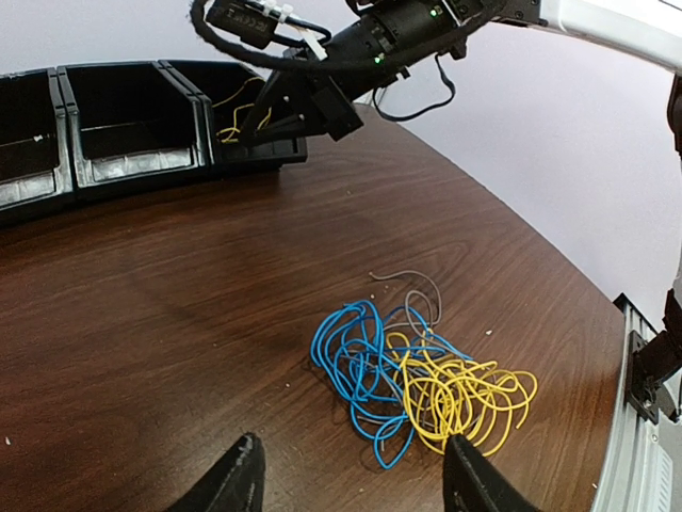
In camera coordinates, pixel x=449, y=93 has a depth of 689 mm.
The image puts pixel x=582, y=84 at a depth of 503 mm.
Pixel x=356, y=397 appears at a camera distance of 217 mm.
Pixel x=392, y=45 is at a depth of 231 mm.
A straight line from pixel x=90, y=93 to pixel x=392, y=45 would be 322 mm long.
